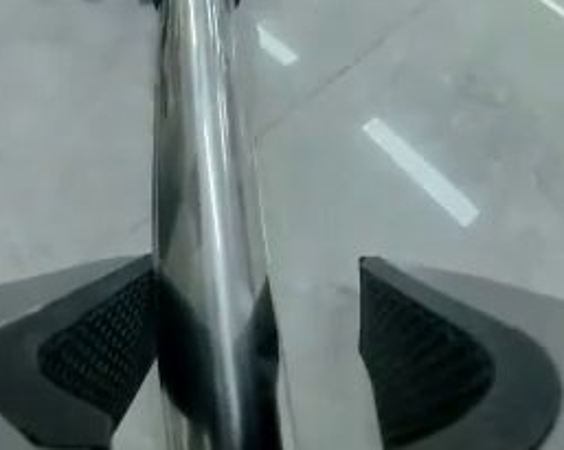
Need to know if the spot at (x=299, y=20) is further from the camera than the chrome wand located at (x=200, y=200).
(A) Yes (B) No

(A) Yes

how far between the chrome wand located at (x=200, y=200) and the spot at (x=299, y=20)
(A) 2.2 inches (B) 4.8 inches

(B) 4.8 inches

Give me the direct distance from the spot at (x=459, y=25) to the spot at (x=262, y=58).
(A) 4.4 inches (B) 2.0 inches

(A) 4.4 inches

